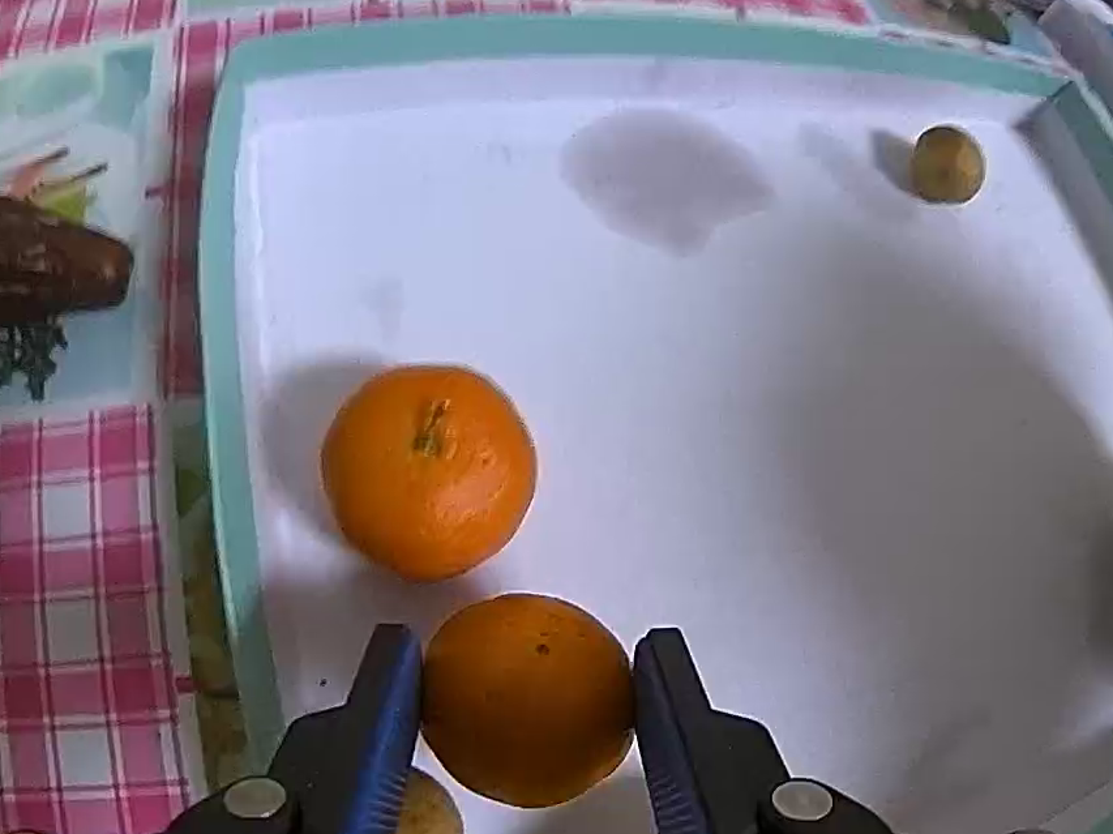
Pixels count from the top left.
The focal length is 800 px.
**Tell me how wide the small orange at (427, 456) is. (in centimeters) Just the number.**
3.7

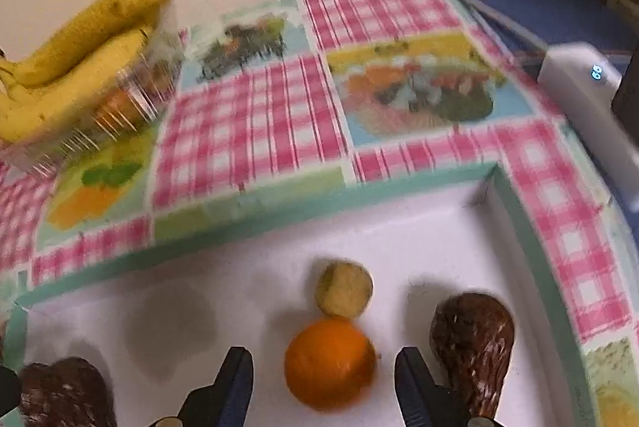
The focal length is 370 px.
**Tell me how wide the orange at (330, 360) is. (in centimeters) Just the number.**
3.5

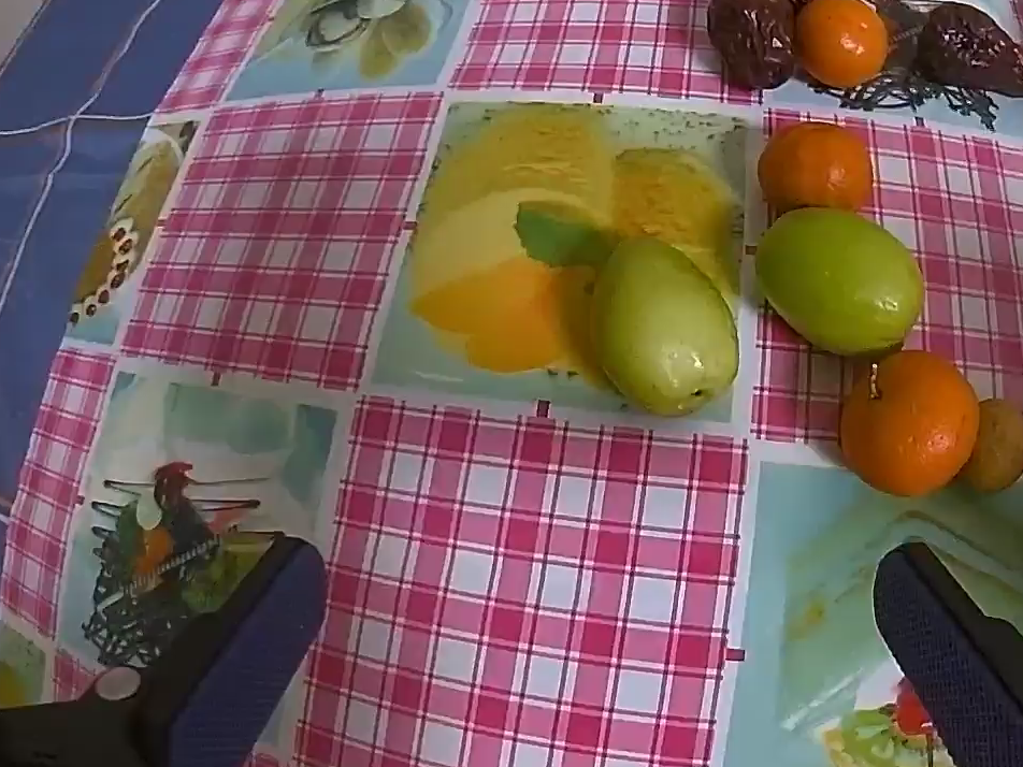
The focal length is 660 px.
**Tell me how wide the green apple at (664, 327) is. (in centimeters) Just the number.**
4.5

